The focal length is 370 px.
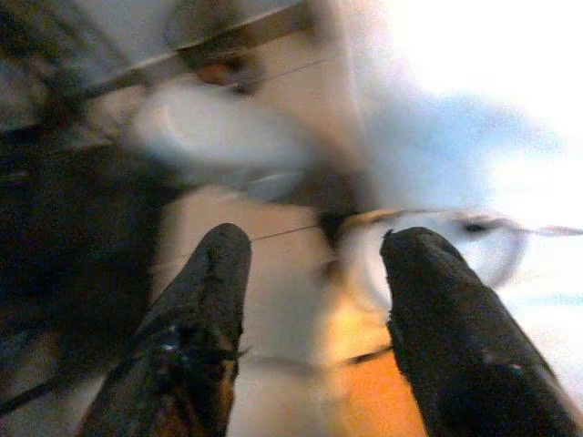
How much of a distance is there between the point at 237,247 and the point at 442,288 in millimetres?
45

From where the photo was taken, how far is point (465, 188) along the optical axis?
0.243 meters

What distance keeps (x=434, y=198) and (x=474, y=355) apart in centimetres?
21.4

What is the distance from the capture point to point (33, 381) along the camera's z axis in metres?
0.875

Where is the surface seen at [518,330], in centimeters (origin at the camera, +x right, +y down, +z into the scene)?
(3.8, 1.9, 6.2)

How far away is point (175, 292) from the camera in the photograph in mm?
68

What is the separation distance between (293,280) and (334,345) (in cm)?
63.0

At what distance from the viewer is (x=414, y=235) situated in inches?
3.65

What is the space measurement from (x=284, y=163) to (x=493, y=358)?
1.175 feet

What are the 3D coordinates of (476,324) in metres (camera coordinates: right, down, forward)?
(0.031, 0.018, 0.062)

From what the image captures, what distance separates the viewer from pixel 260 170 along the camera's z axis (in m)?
0.403

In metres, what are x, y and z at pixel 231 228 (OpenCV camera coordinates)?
(-0.015, 0.003, 0.095)

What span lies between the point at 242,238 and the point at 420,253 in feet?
0.140

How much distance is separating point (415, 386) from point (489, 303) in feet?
0.081

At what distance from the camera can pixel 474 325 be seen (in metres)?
0.062

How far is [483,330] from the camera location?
0.202ft

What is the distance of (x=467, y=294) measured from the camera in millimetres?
68

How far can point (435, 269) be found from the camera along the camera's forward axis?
0.075 meters
